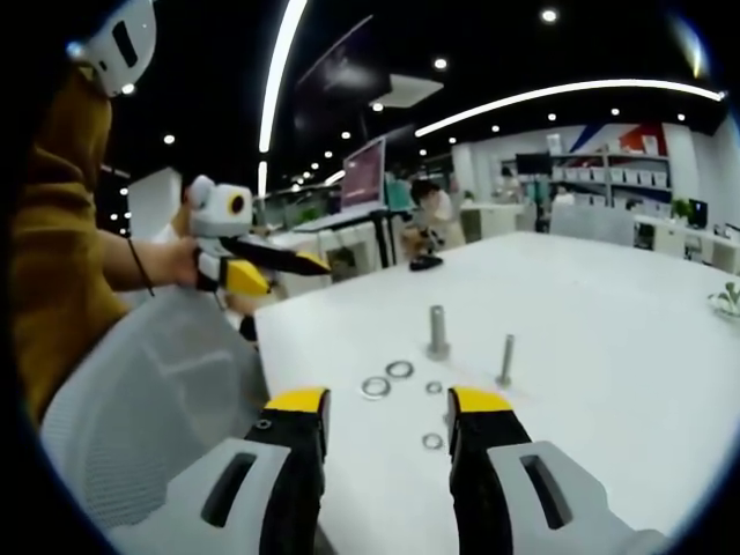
Prompt: please estimate depth for point (300, 350)
Response: 1.2ft, roughly.

Prompt: Point (519, 248) is how far from the camera?
Response: Maybe 2.5ft.

Prompt: Is point (525, 147) more in the foreground than point (563, 426)? Reply YES or NO.
Response: NO

Prompt: how far away is point (400, 191) from point (525, 147)
Response: ~10.7ft

Prompt: how far is it point (563, 426) to point (472, 186)
Response: Somewhere around 15.4ft.

Prompt: closer one? point (472, 186) / point (400, 191)
Response: point (400, 191)

